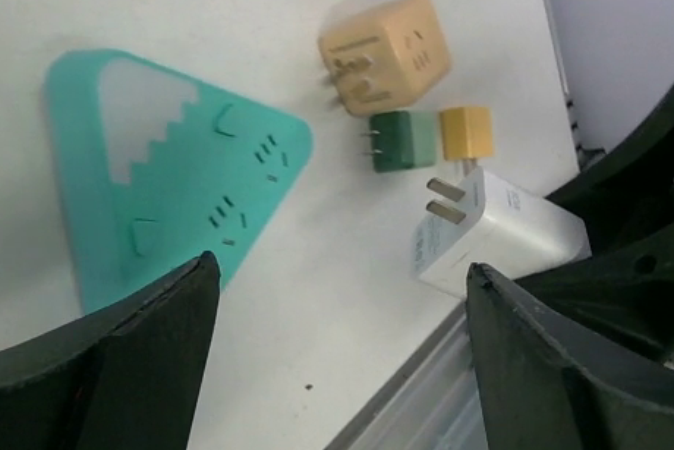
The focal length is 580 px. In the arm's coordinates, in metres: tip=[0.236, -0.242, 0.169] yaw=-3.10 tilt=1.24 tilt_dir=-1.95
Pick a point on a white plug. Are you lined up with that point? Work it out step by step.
White plug: pixel (494, 223)
Going straight down, the gripper lands at: (111, 278)
Offset right in the image ≈ 0.085 m
Offset up in the image ≈ 0.021 m
Image right, in the arm's axes = (cos(yaw), sin(yaw)) = (cos(-3.10), sin(-3.10)) = (-0.999, -0.042)
Image up, in the arm's axes = (-sin(yaw), cos(yaw)) = (0.042, -0.999)
Move = offset right × image right + offset up × image up = 0.085 × (-0.999, -0.042) + 0.021 × (0.042, -0.999) = (-0.084, -0.025) m
New position = tip + move = (0.236, -0.242) + (-0.084, -0.025) = (0.152, -0.267) m
Distance to move = √((-0.084)² + (-0.025)²) = 0.088 m
Lined up (within 0.02 m)? 0.088 ≥ 0.02, so no
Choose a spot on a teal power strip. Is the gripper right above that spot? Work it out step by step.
Teal power strip: pixel (176, 167)
Going straight down, the gripper lands at: (111, 278)
Offset right in the image ≈ 0.017 m
Offset up in the image ≈ 0.046 m
Image right, in the arm's axes = (cos(yaw), sin(yaw)) = (cos(-3.10), sin(-3.10)) = (-0.999, -0.042)
Image up, in the arm's axes = (-sin(yaw), cos(yaw)) = (0.042, -0.999)
Move = offset right × image right + offset up × image up = 0.017 × (-0.999, -0.042) + 0.046 × (0.042, -0.999) = (-0.015, -0.047) m
New position = tip + move = (0.236, -0.242) + (-0.015, -0.047) = (0.221, -0.289) m
Distance to move = √((-0.015)² + (-0.047)²) = 0.049 m
Lined up (within 0.02 m)? 0.049 ≥ 0.02, so no
